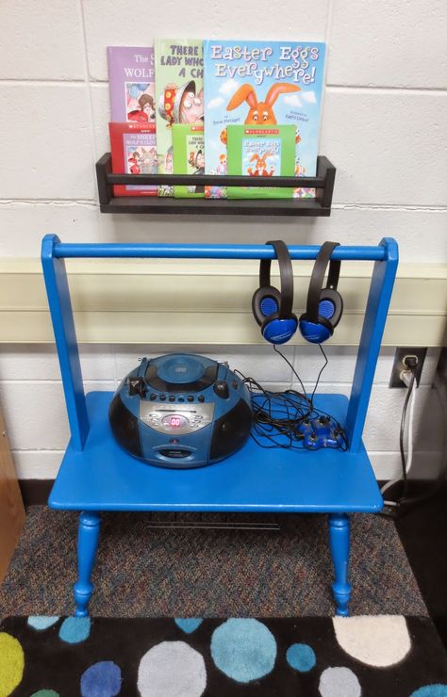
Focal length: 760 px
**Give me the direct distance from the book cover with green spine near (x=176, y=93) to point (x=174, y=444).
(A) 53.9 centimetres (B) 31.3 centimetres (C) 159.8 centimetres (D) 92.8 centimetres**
A

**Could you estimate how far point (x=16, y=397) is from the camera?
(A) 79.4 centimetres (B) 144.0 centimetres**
B

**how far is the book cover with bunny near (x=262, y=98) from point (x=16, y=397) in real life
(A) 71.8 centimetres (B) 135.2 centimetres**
A

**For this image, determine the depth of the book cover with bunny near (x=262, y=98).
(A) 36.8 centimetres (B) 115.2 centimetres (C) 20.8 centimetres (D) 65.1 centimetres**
B

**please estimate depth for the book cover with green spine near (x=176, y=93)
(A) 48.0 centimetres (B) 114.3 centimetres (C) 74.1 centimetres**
B

